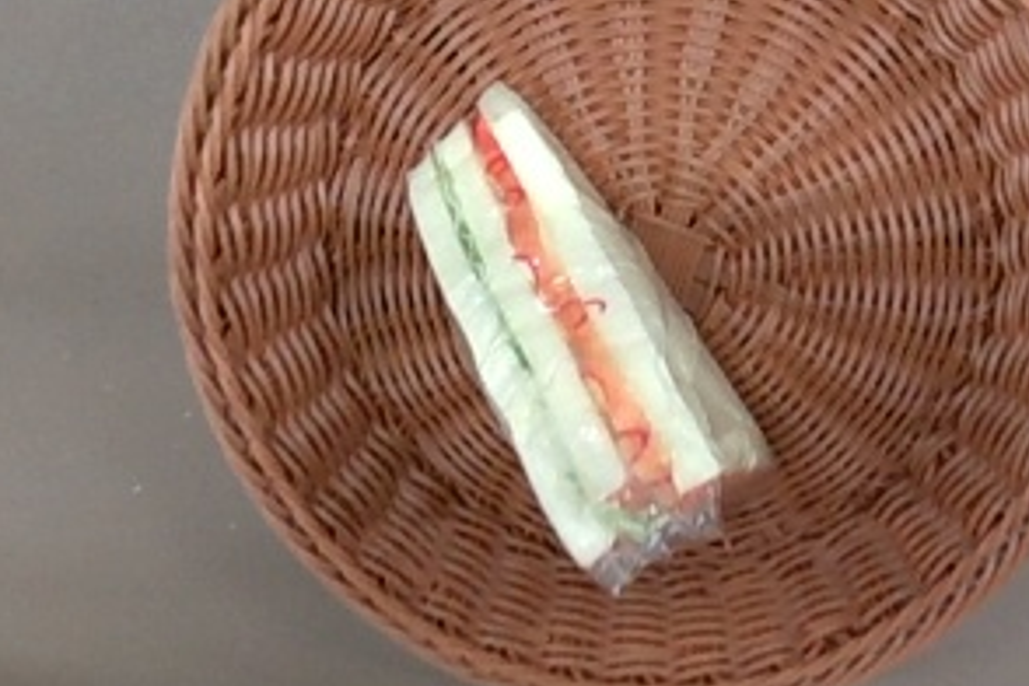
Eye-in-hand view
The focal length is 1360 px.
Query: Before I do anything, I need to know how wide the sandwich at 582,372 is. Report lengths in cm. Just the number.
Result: 5.7
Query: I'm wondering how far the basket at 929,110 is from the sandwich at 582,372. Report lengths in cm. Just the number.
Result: 14.7
